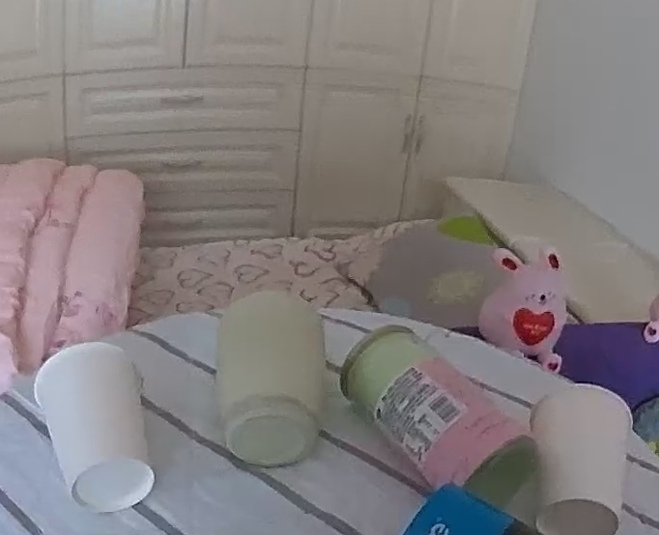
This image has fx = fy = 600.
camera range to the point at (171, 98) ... 6.2ft
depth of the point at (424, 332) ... 1.7ft
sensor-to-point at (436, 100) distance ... 6.8ft
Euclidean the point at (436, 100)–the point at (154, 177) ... 3.3ft
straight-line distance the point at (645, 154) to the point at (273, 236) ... 4.2ft
